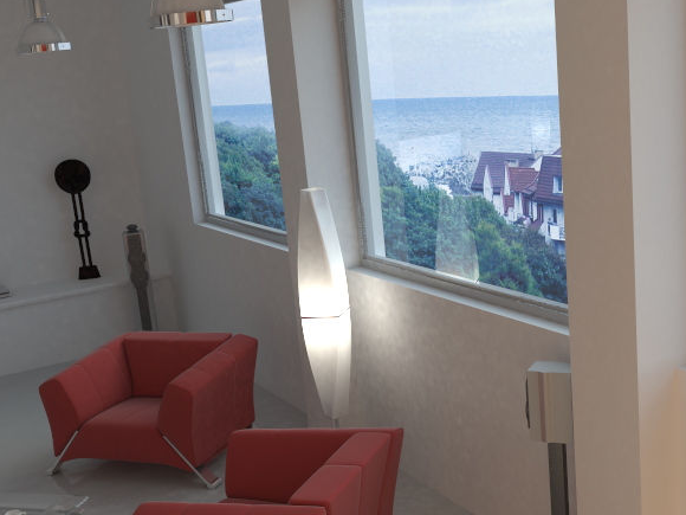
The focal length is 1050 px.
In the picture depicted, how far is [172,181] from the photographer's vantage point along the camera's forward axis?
9.35 m

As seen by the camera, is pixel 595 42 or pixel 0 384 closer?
pixel 595 42

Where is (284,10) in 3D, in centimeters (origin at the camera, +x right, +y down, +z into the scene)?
(-34, -144, 624)

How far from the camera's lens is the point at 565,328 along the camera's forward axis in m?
4.81

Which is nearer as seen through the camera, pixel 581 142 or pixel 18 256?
pixel 581 142

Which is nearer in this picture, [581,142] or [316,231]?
[581,142]

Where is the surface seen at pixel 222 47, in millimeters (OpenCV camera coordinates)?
(-912, -1586, 8068)

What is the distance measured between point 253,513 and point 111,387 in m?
2.93

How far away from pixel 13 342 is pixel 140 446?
335cm

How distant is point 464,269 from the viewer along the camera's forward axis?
18.4ft

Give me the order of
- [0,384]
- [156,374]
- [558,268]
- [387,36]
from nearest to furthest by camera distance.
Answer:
1. [558,268]
2. [387,36]
3. [156,374]
4. [0,384]

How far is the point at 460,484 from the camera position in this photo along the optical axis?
577 cm

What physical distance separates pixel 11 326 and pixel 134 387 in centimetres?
263

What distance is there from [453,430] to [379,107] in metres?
1.90

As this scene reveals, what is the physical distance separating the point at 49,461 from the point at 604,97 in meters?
4.80

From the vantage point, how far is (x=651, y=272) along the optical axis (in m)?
3.99

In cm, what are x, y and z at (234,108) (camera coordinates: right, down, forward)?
(-83, -113, 807)

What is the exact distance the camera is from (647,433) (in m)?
4.10

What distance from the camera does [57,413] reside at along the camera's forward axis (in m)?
6.68

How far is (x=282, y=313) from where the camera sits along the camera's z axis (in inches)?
300

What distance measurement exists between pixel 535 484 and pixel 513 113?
5.93ft

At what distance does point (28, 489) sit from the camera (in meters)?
6.66

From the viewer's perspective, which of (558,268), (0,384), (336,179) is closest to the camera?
(558,268)
